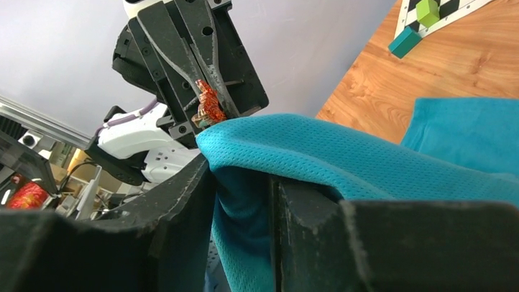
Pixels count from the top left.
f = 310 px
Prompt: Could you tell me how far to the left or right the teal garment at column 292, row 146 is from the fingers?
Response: With respect to the gripper tips, the lateral displacement of the teal garment at column 292, row 146 is 2.1 cm right.

